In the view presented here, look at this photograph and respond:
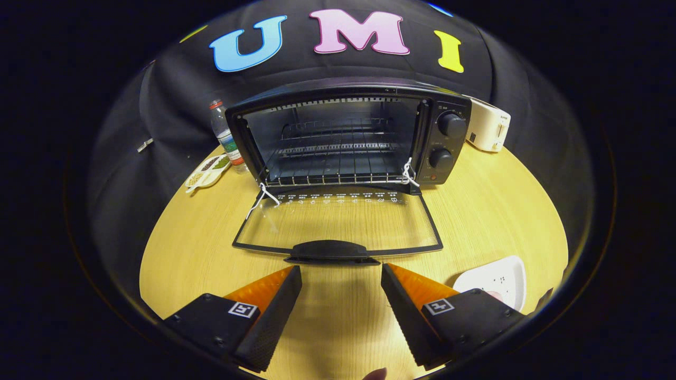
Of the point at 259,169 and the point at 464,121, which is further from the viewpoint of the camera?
the point at 259,169

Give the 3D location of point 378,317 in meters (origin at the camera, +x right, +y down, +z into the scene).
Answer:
(0.042, 0.166, 0.155)

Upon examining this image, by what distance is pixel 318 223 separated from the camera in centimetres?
25.5

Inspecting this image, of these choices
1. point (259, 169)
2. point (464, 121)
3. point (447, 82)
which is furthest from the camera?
point (447, 82)

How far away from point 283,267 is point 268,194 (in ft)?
0.471

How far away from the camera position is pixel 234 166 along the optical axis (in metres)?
0.353

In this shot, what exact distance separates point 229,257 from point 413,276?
0.267 metres

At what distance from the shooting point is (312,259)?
0.696ft

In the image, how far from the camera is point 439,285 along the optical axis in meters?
0.093

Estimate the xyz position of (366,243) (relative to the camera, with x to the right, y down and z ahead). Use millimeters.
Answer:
(32, 73, 227)

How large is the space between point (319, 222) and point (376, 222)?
8.5cm

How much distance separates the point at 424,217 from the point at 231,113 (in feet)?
1.079

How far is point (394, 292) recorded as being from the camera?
10.6cm

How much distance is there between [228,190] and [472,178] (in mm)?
542

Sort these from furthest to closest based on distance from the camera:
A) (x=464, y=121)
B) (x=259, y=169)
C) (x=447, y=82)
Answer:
(x=447, y=82)
(x=259, y=169)
(x=464, y=121)

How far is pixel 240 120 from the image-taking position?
0.600 feet

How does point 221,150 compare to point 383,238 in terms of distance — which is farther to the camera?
point 221,150

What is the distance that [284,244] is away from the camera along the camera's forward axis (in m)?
0.234

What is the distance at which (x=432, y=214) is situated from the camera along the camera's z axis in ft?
0.822

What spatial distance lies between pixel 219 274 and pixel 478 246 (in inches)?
16.35

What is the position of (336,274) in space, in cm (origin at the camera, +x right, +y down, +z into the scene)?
(-0.9, 11.4, 20.2)

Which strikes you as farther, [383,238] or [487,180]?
[487,180]

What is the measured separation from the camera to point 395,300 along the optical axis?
3.92 inches
